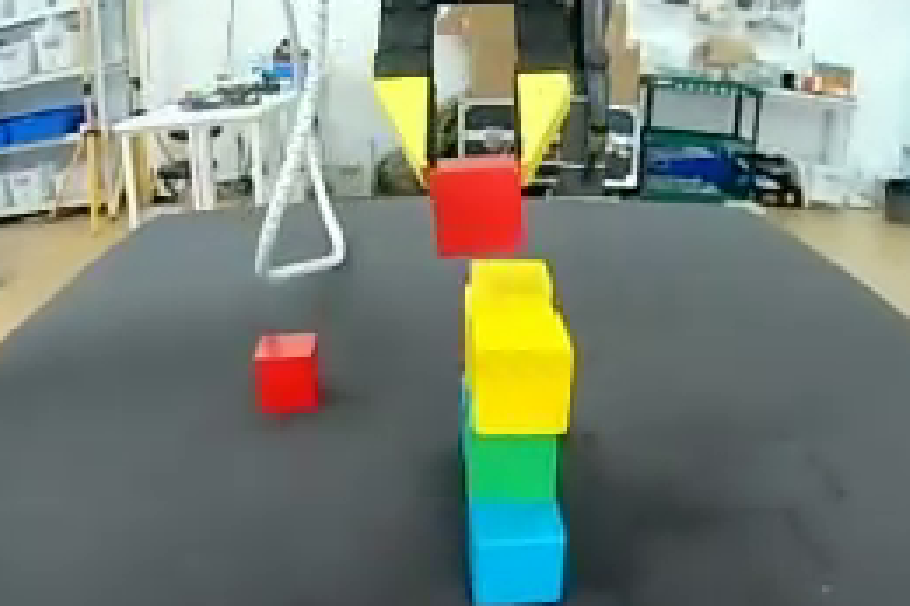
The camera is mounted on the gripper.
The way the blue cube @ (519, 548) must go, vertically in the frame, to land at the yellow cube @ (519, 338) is up.
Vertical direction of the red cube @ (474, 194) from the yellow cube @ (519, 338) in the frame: up
